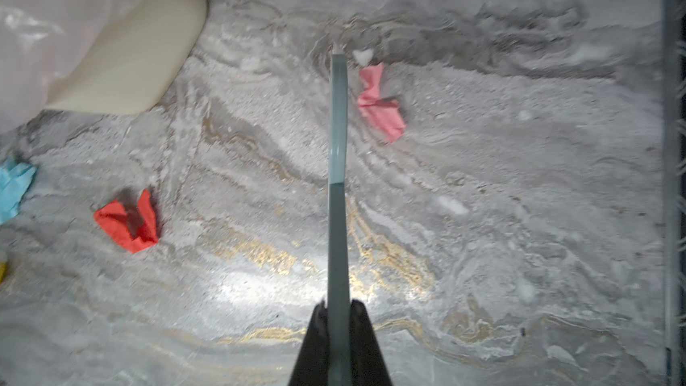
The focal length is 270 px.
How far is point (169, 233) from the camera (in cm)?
33.1
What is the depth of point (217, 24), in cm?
31.6
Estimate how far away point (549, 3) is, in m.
0.274
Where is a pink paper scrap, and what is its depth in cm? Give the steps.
Position in the image: (379, 105)
Edge pixels: (364, 67), (393, 142)
Size in the image = √((393 - 364)² + (142 - 67)²) = 80 px
Real size ≈ 7.9 cm
Distance = focal length · real size / size in the image = 270 · 7.9 / 80 = 26.7 cm
